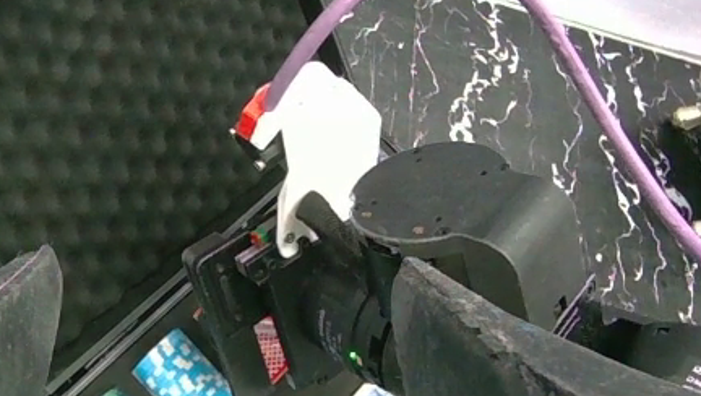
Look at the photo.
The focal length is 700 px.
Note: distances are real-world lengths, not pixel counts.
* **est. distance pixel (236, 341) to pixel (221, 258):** 47mm
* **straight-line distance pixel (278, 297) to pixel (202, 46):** 203mm
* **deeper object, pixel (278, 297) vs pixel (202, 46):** pixel (202, 46)
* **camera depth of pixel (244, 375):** 352mm
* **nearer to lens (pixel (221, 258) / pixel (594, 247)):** pixel (221, 258)
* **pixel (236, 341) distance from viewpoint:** 340mm
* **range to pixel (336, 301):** 315mm
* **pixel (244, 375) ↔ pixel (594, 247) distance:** 395mm
